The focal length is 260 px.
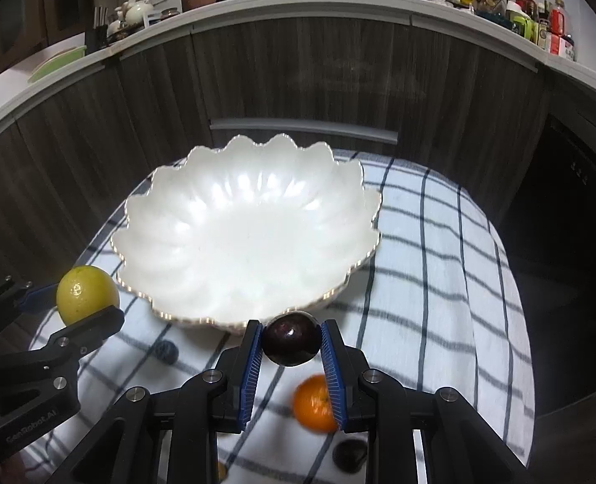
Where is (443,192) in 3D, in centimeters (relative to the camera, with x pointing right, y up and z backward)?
(22.8, 8.0, -35.5)

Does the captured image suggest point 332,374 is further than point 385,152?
No

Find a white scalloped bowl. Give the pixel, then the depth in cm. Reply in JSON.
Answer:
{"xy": [246, 203], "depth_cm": 34.7}

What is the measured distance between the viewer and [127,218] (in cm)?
25.4

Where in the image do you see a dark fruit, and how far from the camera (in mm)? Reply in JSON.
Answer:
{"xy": [350, 455], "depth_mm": 131}

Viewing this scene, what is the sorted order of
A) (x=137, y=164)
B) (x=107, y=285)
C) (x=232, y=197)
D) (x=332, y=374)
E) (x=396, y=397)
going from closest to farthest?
(x=396, y=397), (x=332, y=374), (x=107, y=285), (x=232, y=197), (x=137, y=164)

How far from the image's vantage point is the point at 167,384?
18.6 cm

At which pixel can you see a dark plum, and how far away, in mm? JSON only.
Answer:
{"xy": [290, 338], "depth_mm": 107}

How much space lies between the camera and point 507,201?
60.7 cm

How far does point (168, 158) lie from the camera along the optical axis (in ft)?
3.03

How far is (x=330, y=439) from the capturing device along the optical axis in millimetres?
155

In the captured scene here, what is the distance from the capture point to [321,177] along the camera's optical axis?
1.083ft

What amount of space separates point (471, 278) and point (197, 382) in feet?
0.96

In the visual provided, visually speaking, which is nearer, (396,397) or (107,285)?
(396,397)

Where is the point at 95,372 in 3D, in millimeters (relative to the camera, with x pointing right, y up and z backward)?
(-212, -133, -183)

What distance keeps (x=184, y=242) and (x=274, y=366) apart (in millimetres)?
187

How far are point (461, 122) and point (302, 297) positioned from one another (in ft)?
2.12

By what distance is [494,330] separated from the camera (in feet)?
0.65

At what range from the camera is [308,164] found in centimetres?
34.0

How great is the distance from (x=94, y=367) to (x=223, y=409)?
24.9 centimetres
